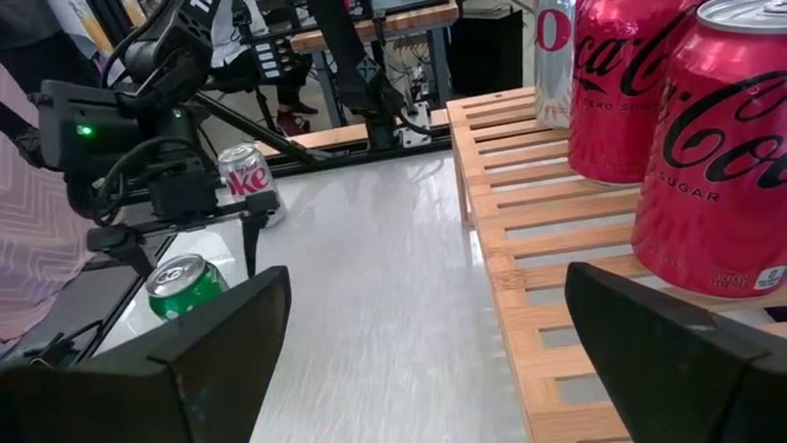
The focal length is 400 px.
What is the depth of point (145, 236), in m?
0.395
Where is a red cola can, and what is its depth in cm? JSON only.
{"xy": [708, 241], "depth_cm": 16.9}
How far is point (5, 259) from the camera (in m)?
2.011
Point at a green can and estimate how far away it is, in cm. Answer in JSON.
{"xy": [187, 282], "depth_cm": 37.5}
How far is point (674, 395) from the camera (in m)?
0.071
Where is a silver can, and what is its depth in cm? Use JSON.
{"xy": [244, 170], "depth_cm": 57.0}
